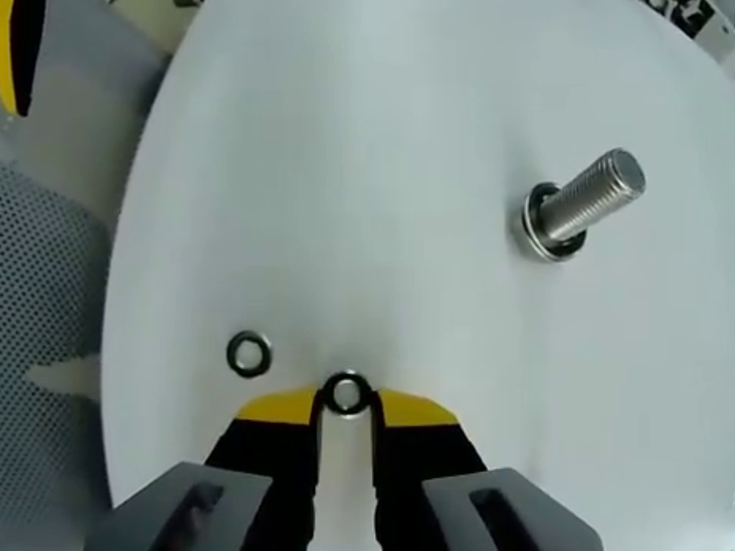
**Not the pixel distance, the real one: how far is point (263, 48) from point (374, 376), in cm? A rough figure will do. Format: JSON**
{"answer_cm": 19}

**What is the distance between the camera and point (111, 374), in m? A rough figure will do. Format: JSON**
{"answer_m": 0.12}

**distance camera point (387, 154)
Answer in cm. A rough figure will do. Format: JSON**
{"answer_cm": 15}

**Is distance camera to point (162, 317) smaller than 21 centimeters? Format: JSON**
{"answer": true}

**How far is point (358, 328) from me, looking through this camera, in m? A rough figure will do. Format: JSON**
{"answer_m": 0.13}

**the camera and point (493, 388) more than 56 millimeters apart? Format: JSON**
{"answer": true}

